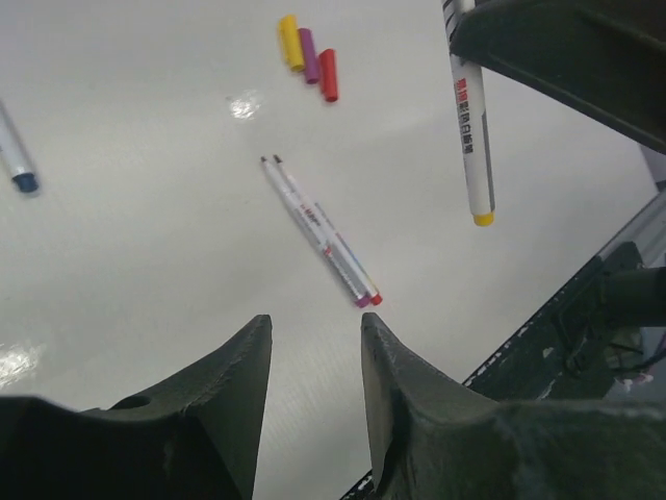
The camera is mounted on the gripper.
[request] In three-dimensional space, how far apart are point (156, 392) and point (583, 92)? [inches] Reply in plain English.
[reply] The straight-line distance between point (156, 392) and point (583, 92) is 5.9 in.
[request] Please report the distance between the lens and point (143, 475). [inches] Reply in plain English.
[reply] The camera is separated from point (143, 475) by 2.0 in.
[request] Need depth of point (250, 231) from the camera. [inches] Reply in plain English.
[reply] The camera sees point (250, 231) at a depth of 11.0 in.
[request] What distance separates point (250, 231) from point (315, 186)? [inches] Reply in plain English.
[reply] The actual distance between point (250, 231) and point (315, 186) is close to 2.5 in.
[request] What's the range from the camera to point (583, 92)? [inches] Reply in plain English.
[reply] The z-distance from the camera to point (583, 92) is 5.2 in.
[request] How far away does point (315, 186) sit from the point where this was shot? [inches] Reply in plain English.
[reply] The z-distance from the camera to point (315, 186) is 12.2 in.
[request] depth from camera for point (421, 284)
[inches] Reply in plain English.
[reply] Measured from the camera, point (421, 284) is 13.7 in away.
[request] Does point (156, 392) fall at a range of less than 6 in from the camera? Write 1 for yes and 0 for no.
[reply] 1
